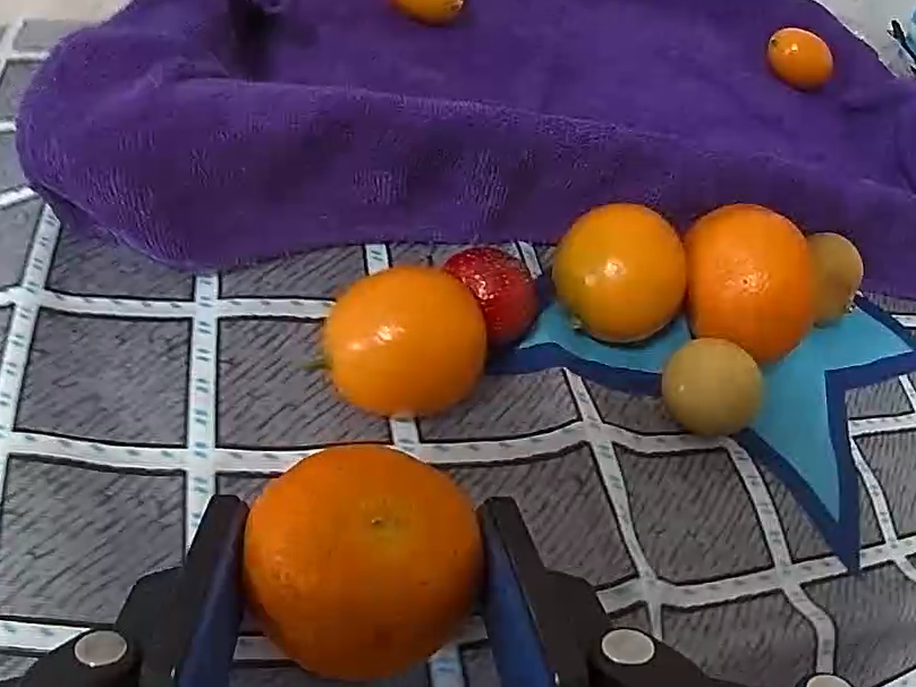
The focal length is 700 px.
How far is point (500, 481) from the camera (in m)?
0.14
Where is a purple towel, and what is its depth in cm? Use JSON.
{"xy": [486, 119], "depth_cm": 15.9}
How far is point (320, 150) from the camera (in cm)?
15.6
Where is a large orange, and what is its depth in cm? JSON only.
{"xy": [362, 563], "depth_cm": 9.6}
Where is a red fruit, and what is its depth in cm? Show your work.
Location: (492, 291)
Endpoints: (471, 247), (524, 334)
Size in the image = sqrt((524 - 471)**2 + (334 - 247)**2) = 102 px
True size ~ 2.3 cm
Distance = focal length * true size / size in the image = 700 * 2.3 / 102 = 15.8 cm
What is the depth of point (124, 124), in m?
0.14
